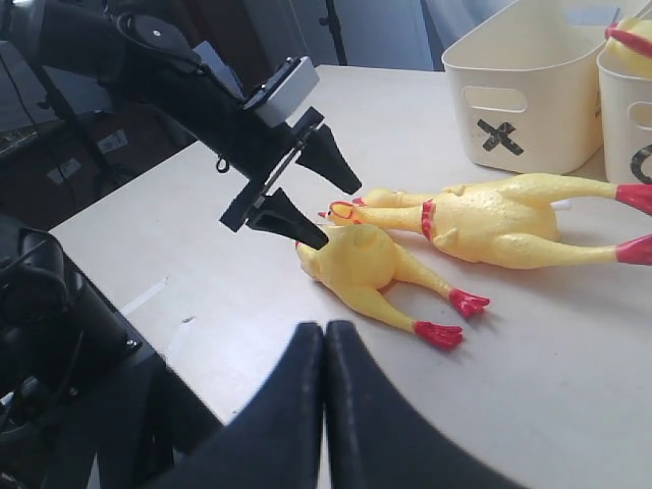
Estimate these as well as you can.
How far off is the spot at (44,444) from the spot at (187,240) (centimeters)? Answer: About 32 centimeters apart.
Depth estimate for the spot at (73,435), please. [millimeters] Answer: 501 millimeters.
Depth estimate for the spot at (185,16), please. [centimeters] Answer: The camera is 193 centimeters from the spot at (185,16).
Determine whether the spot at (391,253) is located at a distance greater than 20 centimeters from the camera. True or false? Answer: True.
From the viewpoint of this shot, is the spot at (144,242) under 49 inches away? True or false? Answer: True.
